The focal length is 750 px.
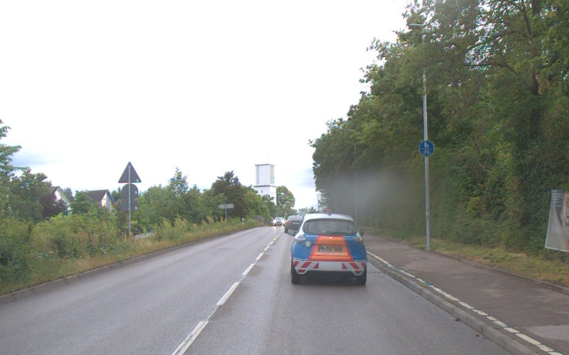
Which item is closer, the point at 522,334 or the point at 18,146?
the point at 522,334

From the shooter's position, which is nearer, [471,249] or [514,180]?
[514,180]

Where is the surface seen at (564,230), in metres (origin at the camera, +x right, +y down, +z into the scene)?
(7.08, 1.28, 18.56)

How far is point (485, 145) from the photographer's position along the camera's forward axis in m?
32.5

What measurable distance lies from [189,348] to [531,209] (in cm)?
1481

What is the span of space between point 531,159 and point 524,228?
2.27 meters

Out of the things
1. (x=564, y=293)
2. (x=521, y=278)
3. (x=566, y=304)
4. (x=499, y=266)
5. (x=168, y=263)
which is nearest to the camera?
(x=566, y=304)

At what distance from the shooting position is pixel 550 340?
8.58 meters

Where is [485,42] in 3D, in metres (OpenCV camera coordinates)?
(5.87, -3.76, 21.75)

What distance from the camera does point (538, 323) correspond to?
32.2 ft

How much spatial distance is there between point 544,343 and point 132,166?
68.7 ft

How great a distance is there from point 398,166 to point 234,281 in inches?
1299

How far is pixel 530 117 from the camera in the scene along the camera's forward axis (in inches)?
874

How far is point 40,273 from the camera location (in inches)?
611

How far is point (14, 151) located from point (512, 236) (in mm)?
14803

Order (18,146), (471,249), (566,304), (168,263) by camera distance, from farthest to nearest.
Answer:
1. (471,249)
2. (168,263)
3. (18,146)
4. (566,304)

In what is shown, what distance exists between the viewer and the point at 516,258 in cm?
2048

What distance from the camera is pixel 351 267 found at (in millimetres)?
15745

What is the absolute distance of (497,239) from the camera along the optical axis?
24.7 m

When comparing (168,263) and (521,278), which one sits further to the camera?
(168,263)

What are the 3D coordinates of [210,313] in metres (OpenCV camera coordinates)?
(-1.16, 2.03, 11.62)

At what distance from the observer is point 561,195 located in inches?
752

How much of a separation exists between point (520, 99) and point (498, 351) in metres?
14.9
